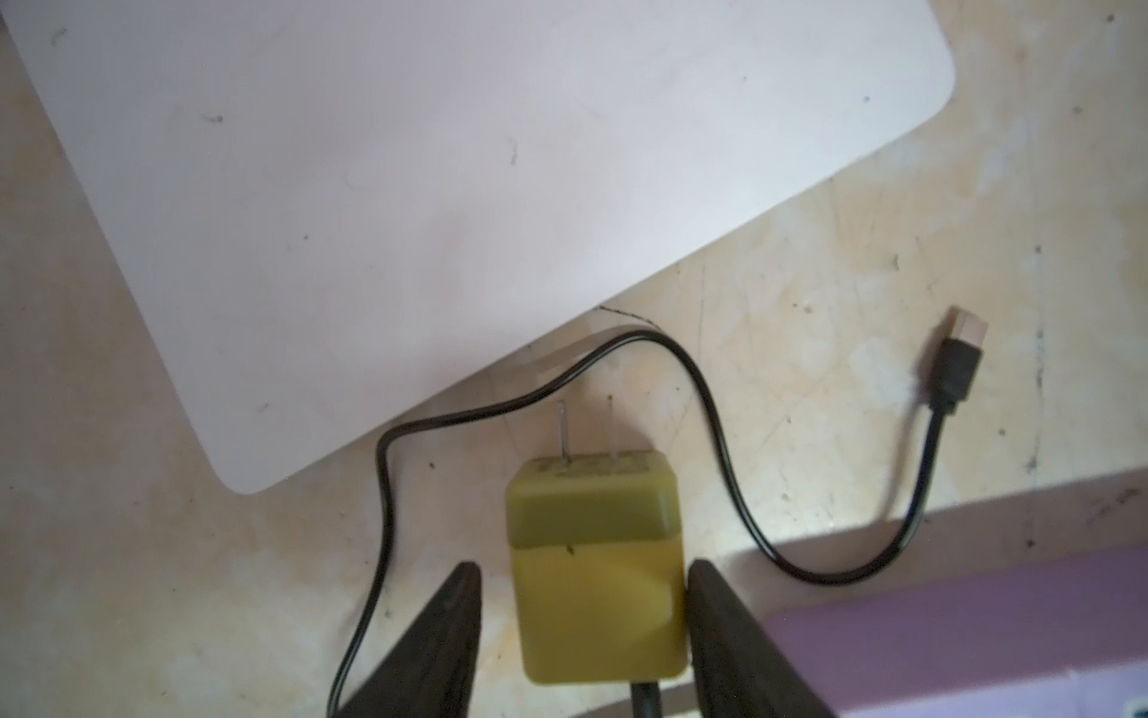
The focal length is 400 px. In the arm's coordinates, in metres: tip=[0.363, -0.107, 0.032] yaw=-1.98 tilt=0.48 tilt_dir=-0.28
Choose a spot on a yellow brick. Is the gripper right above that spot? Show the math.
Yellow brick: at (596, 559)
Spot straight below the gripper: (578, 583)
Error right in the image ≈ 0.005 m
Error up in the image ≈ 0.009 m
Image right, in the arm's axes = (cos(yaw), sin(yaw)) = (cos(-1.98), sin(-1.98)) = (-0.398, -0.917)
Image up, in the arm's axes = (-sin(yaw), cos(yaw)) = (0.917, -0.398)
Move = error right * image right + error up * image up = 0.005 * (-0.398, -0.917) + 0.009 * (0.917, -0.398) = (0.006, -0.008) m
New position = tip + move = (0.363, -0.107) + (0.006, -0.008) = (0.369, -0.115) m
Distance to move = sqrt(0.006^2 + (-0.008)^2) = 0.010 m
Lined up (within 0.02 m)? 0.010 < 0.02, so yes
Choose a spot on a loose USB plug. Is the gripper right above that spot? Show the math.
Loose USB plug: at (959, 353)
Spot straight below the gripper: (578, 583)
Error right in the image ≈ 0.099 m
Error up in the image ≈ 0.051 m
Image right, in the arm's axes = (cos(yaw), sin(yaw)) = (cos(-1.98), sin(-1.98)) = (-0.398, -0.917)
Image up, in the arm's axes = (-sin(yaw), cos(yaw)) = (0.917, -0.398)
Move = error right * image right + error up * image up = 0.099 * (-0.398, -0.917) + 0.051 * (0.917, -0.398) = (0.007, -0.111) m
New position = tip + move = (0.363, -0.107) + (0.007, -0.111) = (0.370, -0.218) m
Distance to move = sqrt(0.007^2 + (-0.111)^2) = 0.111 m
Lined up (within 0.02 m)? 0.111 >= 0.02, so no
